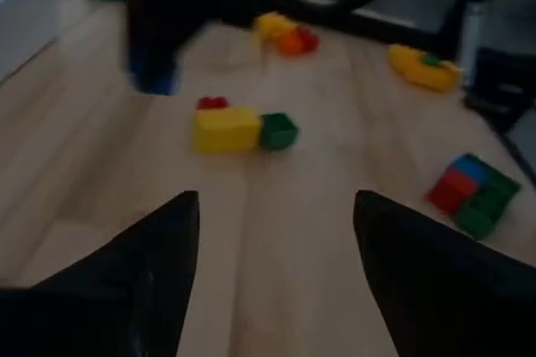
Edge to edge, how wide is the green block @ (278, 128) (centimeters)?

approximately 4 centimeters

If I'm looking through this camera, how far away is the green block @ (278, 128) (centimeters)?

approximately 39 centimeters

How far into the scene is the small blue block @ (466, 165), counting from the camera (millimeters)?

approximately 402 millimeters

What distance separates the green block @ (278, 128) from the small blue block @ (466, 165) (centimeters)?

approximately 20 centimeters

